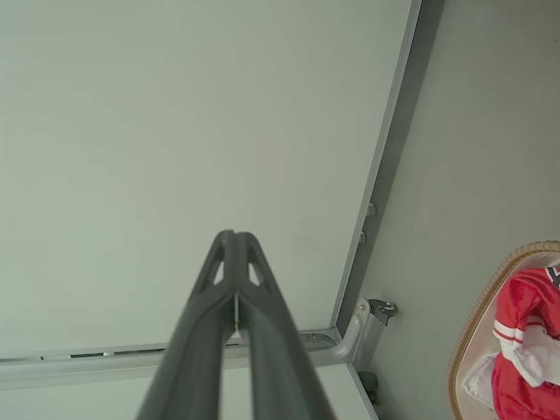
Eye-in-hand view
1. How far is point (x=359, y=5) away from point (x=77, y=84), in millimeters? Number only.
538
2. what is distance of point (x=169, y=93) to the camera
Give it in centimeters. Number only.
66.0
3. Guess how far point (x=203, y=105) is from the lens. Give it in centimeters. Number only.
68.8
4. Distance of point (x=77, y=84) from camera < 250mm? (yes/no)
No
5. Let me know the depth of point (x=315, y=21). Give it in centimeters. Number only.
66.4
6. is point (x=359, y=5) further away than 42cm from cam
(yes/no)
Yes
